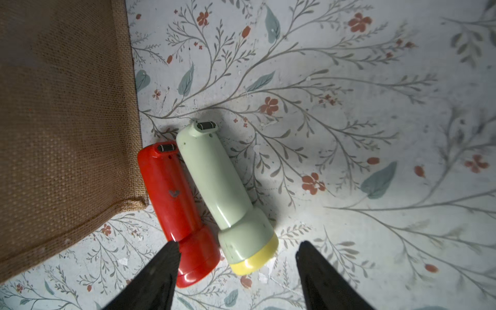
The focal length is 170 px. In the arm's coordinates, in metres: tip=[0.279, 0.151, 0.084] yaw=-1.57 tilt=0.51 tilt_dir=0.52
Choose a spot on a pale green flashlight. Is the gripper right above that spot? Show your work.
Pale green flashlight: pixel (222, 193)
Where the gripper would land: (256, 220)
Error right in the image: about -0.028 m
Error up in the image: about 0.018 m
Image right, in the arm's axes = (cos(yaw), sin(yaw)) = (cos(-1.57), sin(-1.57)) = (0.001, -1.000)
Image up, in the arm's axes = (-sin(yaw), cos(yaw)) = (1.000, 0.001)
Move = error right * image right + error up * image up = -0.028 * (0.001, -1.000) + 0.018 * (1.000, 0.001) = (0.018, 0.028) m
Target = tip + move = (0.279, 0.151) + (0.018, 0.028) = (0.297, 0.179) m
Length of the move = sqrt(0.018^2 + 0.028^2) = 0.033 m
Lined up (within 0.02 m)? 0.033 >= 0.02, so no
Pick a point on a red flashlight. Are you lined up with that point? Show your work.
Red flashlight: pixel (176, 203)
Where the gripper would land: (256, 220)
Error right in the image: about -0.073 m
Error up in the image: about 0.006 m
Image right, in the arm's axes = (cos(yaw), sin(yaw)) = (cos(-1.57), sin(-1.57)) = (0.001, -1.000)
Image up, in the arm's axes = (-sin(yaw), cos(yaw)) = (1.000, 0.001)
Move = error right * image right + error up * image up = -0.073 * (0.001, -1.000) + 0.006 * (1.000, 0.001) = (0.006, 0.073) m
Target = tip + move = (0.279, 0.151) + (0.006, 0.073) = (0.285, 0.224) m
Length of the move = sqrt(0.006^2 + 0.073^2) = 0.073 m
Lined up (within 0.02 m)? 0.073 >= 0.02, so no
